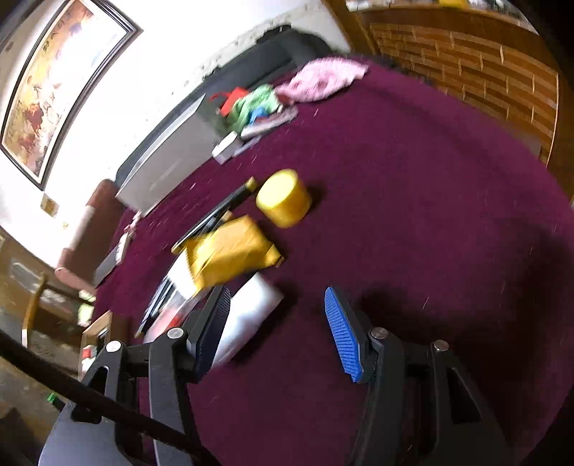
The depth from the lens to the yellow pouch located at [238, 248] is 18.1 centimetres.
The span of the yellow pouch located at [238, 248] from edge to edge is 4.8 centimetres.
